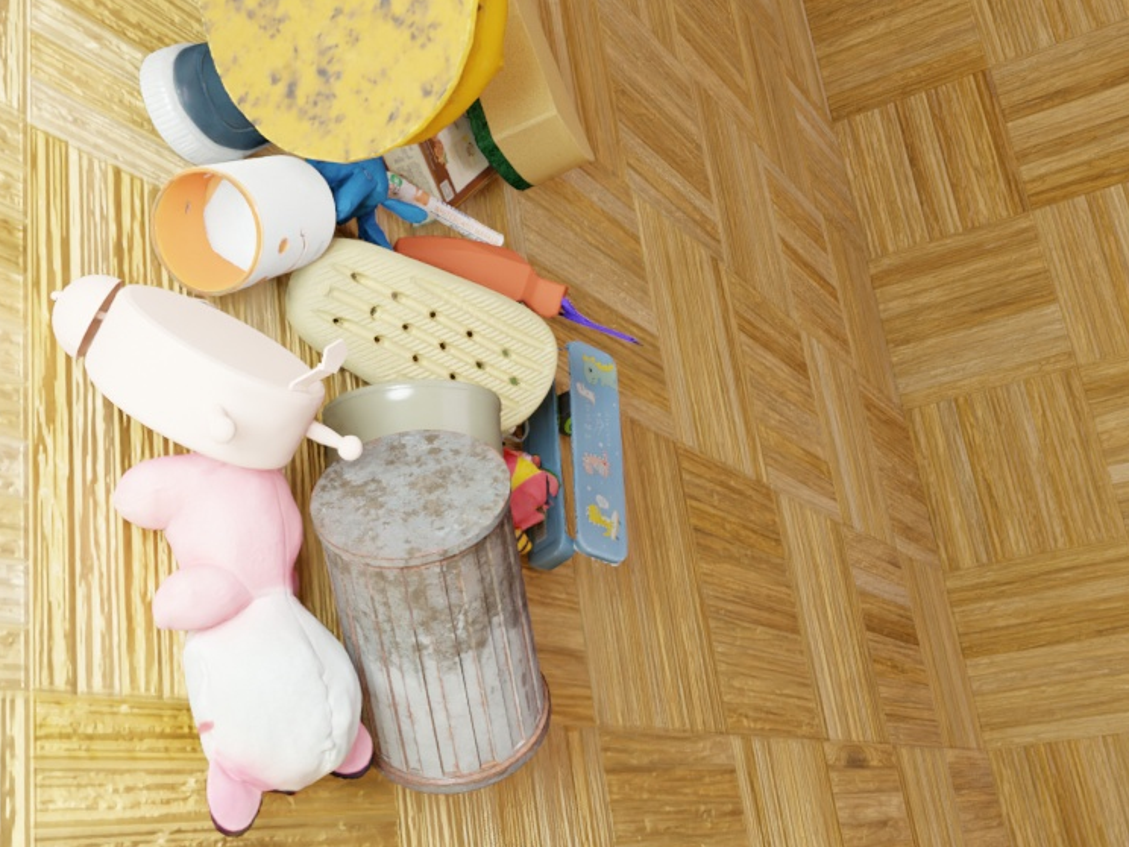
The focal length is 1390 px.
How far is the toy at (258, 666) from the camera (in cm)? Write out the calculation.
Edges: (192, 452), (299, 791)
Physical span across the line of sight ~ 20.6 cm
Apparent span = sqrt((299 - 192)**2 + (791 - 452)**2) = 355 px
Distance = focal length * physical span / apparent span = 1390 * 20.6 / 355 = 80.7 cm
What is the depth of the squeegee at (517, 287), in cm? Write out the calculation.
Edges: (400, 238), (638, 343)
Physical span across the line of sight ~ 22.0 cm
Apparent span = sqrt((638 - 400)**2 + (343 - 238)**2) = 260 px
Distance = focal length * physical span / apparent span = 1390 * 22.0 / 260 = 117.6 cm
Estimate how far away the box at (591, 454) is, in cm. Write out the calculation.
Edges: (574, 341), (584, 554)
Physical span across the line of sight ~ 19.2 cm
Apparent span = sqrt((584 - 574)**2 + (554 - 341)**2) = 213 px
Distance = focal length * physical span / apparent span = 1390 * 19.2 / 213 = 125.3 cm
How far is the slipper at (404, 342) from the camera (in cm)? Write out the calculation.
Edges: (286, 281), (553, 383)
Physical span across the line of sight ~ 22.1 cm
Apparent span = sqrt((553 - 286)**2 + (383 - 281)**2) = 286 px
Distance = focal length * physical span / apparent span = 1390 * 22.1 / 286 = 107.4 cm
